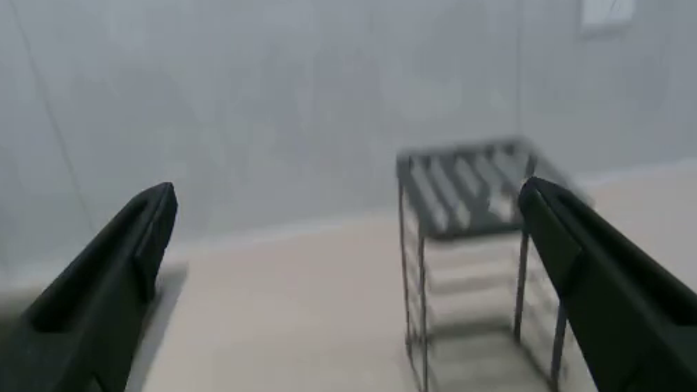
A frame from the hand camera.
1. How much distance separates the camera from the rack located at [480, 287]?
Estimated at 61.5 cm.
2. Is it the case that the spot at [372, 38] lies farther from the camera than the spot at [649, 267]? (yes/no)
yes
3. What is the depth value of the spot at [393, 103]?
Depth: 76.4 cm.
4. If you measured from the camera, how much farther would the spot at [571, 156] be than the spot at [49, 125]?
The spot at [571, 156] is 15.3 cm farther back.
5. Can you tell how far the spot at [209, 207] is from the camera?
Around 77.4 cm.
